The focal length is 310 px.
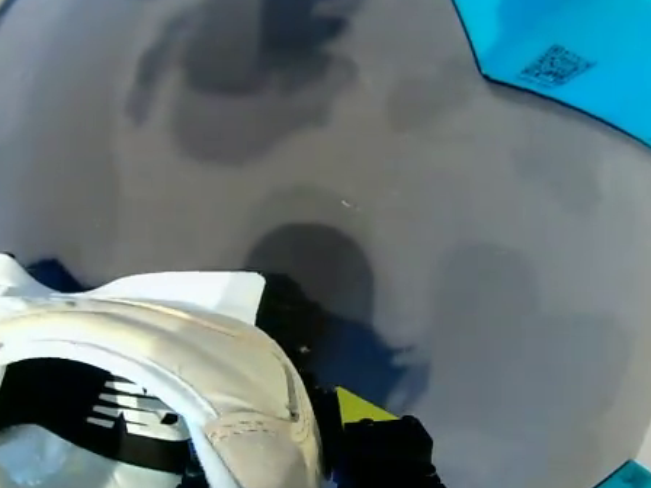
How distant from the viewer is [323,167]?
0.514 feet

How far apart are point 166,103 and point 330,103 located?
0.097 meters

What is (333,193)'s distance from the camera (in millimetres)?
157

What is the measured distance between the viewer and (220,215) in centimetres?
15.2

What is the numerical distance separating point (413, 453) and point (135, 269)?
0.526 ft

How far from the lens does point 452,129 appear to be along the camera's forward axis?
0.535ft

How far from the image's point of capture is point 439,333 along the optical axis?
157 millimetres

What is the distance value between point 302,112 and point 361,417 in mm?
148

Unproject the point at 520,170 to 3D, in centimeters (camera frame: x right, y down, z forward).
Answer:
(12.6, -5.1, 16.6)

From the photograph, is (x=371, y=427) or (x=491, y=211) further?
(x=491, y=211)

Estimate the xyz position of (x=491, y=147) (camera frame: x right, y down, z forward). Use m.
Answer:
(0.103, -0.063, 0.165)

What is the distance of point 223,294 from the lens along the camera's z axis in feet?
0.372

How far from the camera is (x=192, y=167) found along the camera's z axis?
6.00 inches

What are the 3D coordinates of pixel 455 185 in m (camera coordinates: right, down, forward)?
(0.074, -0.035, 0.162)

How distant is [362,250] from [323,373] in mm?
69

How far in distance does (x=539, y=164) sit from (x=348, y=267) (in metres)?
0.152

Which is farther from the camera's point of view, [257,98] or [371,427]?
[257,98]

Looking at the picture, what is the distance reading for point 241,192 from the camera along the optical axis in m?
0.153

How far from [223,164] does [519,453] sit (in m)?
0.287

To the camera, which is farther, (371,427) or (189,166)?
(189,166)

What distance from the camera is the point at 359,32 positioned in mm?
163
